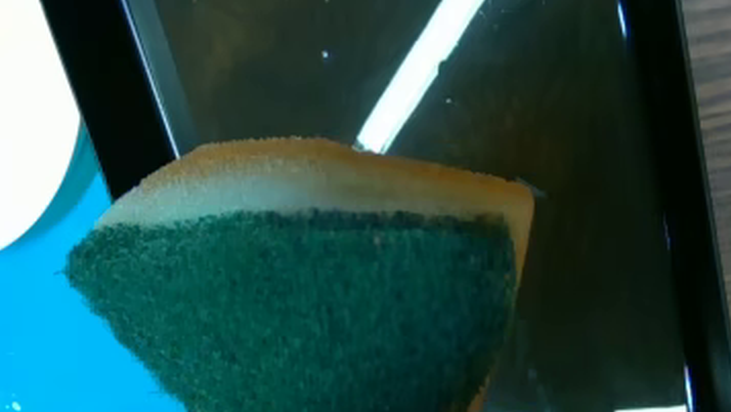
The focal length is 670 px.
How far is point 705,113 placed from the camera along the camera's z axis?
0.22m

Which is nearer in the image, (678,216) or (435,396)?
(435,396)

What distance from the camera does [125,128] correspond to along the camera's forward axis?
24.6cm

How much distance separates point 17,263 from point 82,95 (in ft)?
0.37

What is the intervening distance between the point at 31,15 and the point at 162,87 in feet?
0.20

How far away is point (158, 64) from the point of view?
256mm

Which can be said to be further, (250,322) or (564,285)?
(564,285)

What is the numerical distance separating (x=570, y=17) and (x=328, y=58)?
82mm

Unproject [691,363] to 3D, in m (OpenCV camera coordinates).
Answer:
(0.116, 0.056, 0.238)

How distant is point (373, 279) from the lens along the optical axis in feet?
0.25

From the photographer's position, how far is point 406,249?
7.6 centimetres

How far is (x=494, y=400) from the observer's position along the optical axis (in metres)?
0.26

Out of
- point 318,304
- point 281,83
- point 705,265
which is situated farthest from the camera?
point 281,83

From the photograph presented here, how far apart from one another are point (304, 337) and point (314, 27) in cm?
18.2

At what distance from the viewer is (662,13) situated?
0.642 feet

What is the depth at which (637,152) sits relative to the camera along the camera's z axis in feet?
0.74

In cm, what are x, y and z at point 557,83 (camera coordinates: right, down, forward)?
(6.4, -4.1, 22.7)

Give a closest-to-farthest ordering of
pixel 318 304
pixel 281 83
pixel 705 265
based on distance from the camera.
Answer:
1. pixel 318 304
2. pixel 705 265
3. pixel 281 83

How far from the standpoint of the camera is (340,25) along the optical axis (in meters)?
0.24

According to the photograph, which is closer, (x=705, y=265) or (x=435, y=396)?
(x=435, y=396)

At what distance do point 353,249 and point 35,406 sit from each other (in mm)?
310

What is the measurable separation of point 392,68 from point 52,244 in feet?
0.57

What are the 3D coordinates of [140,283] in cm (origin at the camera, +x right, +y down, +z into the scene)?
(-2.8, 1.0, 8.1)
